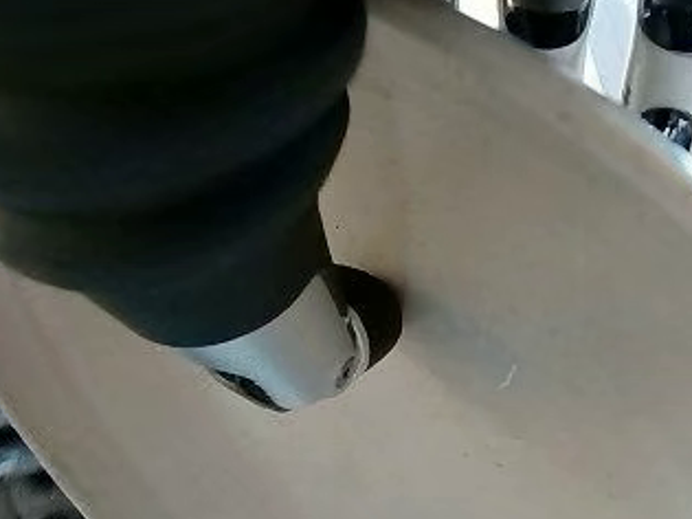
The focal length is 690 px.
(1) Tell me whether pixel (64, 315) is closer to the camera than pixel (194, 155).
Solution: no
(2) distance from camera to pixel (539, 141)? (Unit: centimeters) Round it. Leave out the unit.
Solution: 7
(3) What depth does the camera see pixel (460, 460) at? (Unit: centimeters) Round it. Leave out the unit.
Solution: 14
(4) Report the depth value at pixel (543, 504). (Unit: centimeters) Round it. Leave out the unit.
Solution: 13
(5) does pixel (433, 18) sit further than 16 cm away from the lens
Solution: no
